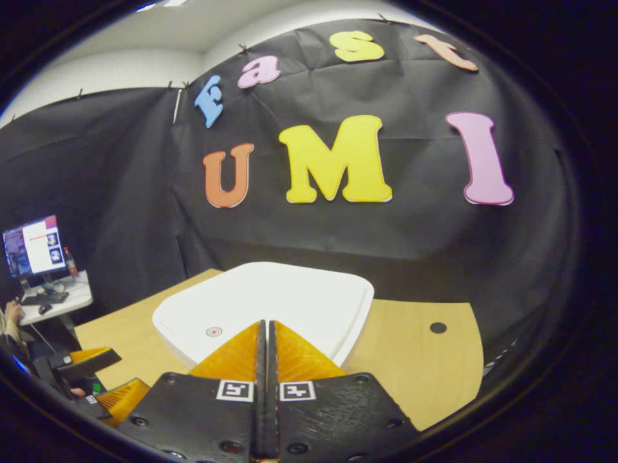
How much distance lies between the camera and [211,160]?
2.704 feet

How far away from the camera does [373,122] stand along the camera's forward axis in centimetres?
50.4

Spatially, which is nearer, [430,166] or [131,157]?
[430,166]

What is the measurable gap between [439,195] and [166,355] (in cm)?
87.0

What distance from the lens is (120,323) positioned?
412 millimetres

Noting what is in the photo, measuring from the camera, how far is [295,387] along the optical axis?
6.0 cm

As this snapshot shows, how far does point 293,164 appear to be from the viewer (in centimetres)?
65.9

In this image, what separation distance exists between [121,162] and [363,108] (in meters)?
1.23

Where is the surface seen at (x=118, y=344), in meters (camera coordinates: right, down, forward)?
(-0.543, 0.392, 0.311)

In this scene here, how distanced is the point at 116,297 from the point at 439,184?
5.285 ft

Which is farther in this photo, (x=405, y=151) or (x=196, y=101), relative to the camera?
(x=196, y=101)

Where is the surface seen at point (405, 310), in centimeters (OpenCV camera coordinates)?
(32.1, 27.4, 55.9)

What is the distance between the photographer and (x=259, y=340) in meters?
0.11

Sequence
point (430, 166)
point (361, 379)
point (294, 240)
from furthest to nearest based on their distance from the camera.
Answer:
point (294, 240) → point (430, 166) → point (361, 379)

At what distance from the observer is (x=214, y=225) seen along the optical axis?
2.901ft

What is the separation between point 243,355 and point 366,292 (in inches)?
6.66

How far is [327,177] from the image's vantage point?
2.029ft
